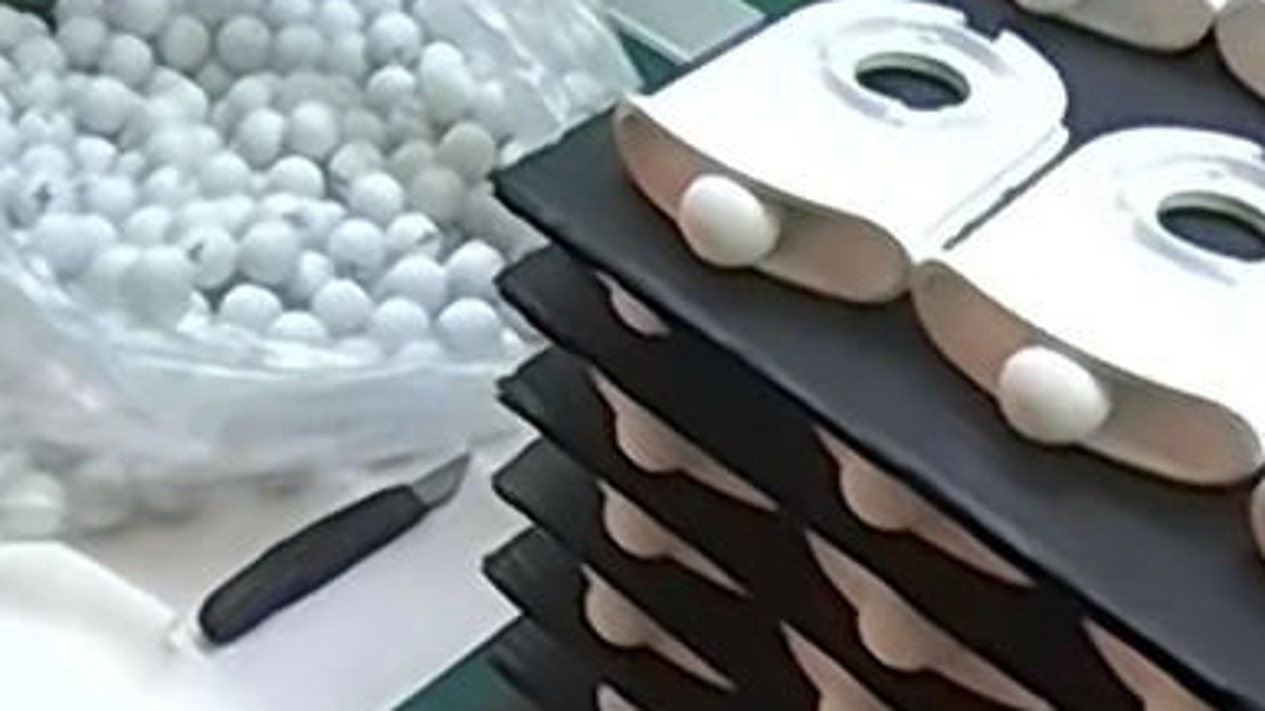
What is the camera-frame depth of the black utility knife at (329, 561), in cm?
49.9
